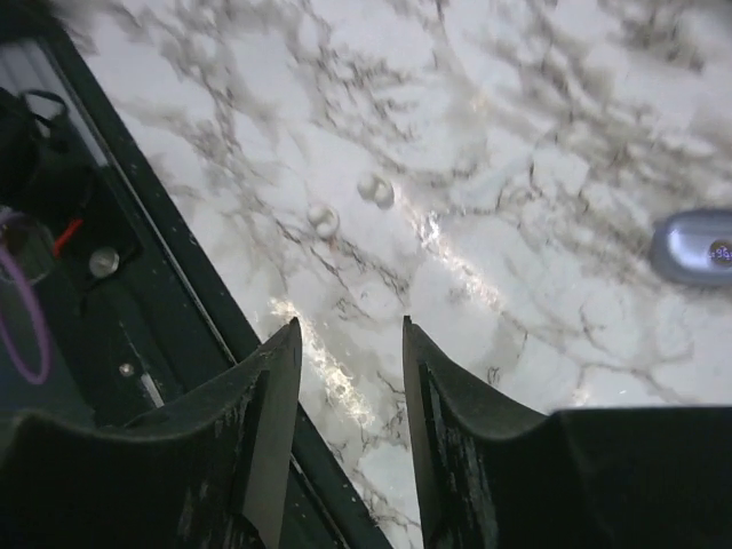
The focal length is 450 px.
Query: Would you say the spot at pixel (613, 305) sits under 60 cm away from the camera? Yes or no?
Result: Yes
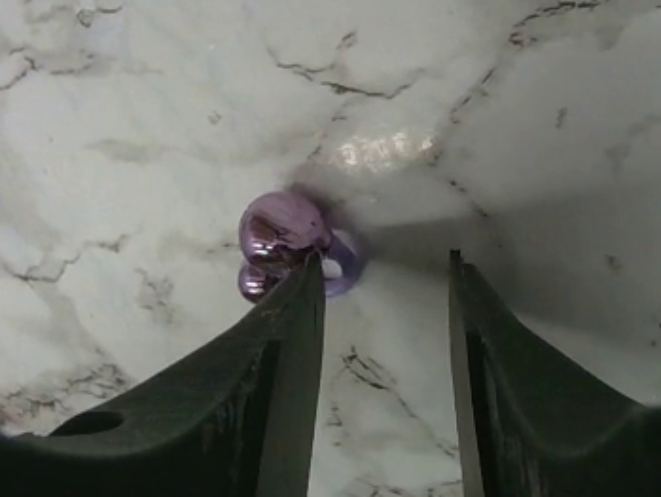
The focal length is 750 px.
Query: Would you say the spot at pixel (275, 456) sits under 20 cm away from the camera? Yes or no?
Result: Yes
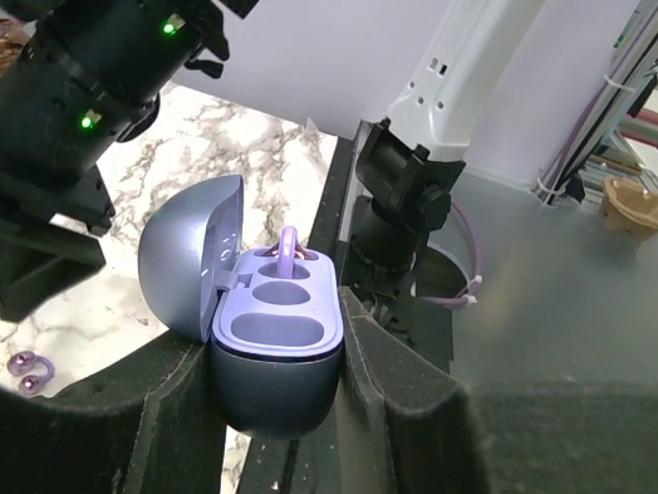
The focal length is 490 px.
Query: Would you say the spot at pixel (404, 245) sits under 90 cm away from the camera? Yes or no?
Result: Yes
